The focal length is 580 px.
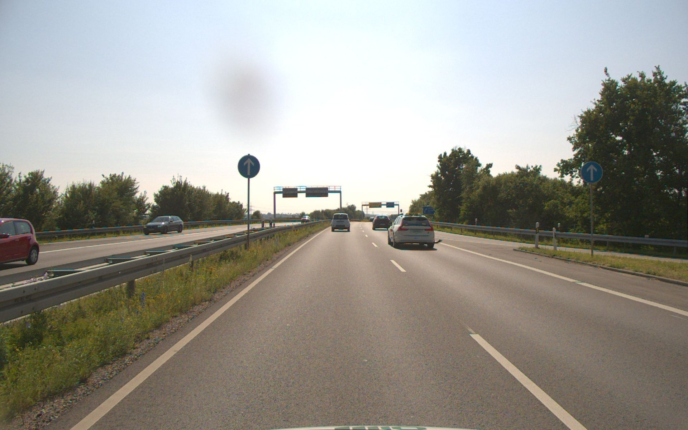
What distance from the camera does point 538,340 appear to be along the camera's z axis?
7.03m

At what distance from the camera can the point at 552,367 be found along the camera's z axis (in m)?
5.81

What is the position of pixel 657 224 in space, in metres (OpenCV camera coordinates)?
(17.97, 0.75, 33.85)

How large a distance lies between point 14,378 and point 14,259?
1510cm

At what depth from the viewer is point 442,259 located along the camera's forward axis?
63.6ft

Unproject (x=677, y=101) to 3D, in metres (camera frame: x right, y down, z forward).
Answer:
(18.35, -5.89, 32.42)

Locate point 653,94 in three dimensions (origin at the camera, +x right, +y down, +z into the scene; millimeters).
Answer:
(17085, -6277, 32513)

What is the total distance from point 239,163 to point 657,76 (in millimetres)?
26170

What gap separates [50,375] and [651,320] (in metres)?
7.77

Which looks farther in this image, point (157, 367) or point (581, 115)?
point (581, 115)

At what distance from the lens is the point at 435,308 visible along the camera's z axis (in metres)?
9.29

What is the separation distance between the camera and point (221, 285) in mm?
11682

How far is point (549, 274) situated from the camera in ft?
48.8

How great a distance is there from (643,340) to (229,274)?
863 centimetres

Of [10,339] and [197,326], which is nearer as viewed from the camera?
[10,339]

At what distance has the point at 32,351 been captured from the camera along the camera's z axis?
599cm

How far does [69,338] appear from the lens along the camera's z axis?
6.24 metres

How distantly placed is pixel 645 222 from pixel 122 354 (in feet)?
103

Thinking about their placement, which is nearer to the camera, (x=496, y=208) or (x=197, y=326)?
(x=197, y=326)

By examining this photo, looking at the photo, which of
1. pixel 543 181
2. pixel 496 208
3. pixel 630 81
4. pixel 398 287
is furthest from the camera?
pixel 496 208

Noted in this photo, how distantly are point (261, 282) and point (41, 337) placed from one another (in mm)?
6547

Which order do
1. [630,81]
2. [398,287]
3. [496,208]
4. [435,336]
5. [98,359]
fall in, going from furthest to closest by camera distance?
[496,208] → [630,81] → [398,287] → [435,336] → [98,359]

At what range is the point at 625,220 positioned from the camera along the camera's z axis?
32.8 meters
